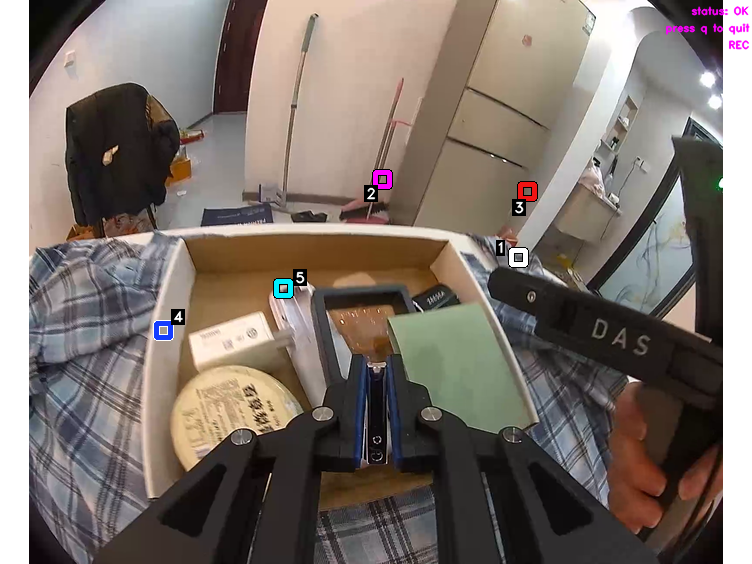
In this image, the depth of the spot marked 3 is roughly 1397 mm.
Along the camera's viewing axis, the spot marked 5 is 197 mm out.
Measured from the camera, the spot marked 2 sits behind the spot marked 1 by 1200 mm.
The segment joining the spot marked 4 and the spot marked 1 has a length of 397 mm.
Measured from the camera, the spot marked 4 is 126 mm away.
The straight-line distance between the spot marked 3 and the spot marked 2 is 925 mm.
